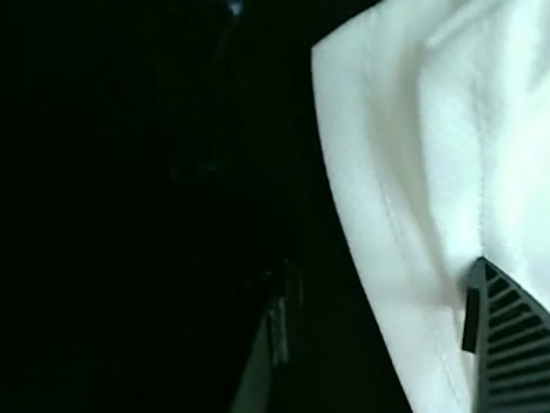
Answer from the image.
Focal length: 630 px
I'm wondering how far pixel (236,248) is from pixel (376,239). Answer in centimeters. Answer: 2.9 centimetres
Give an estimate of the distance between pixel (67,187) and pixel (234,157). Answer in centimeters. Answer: 3.5 centimetres
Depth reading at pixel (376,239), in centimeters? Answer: 12.6 centimetres
